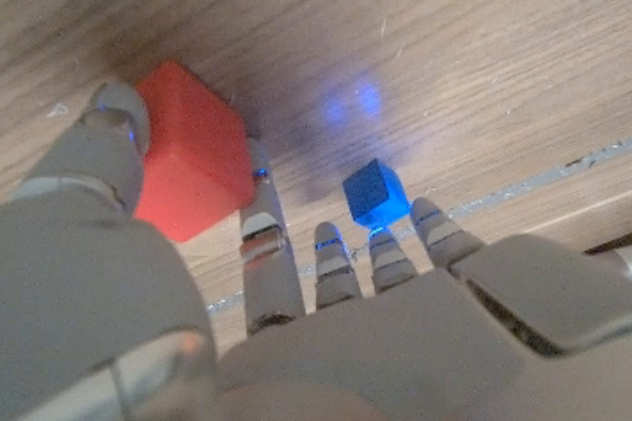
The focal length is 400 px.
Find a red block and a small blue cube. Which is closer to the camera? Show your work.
Red block: pixel (190, 146), depth ≈ 12.5 cm
Small blue cube: pixel (375, 196), depth ≈ 20.9 cm
Comparison: 12.5 < 20.9
Closer to the camera: red block
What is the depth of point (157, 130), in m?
0.125
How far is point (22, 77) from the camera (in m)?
0.131
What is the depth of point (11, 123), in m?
0.144
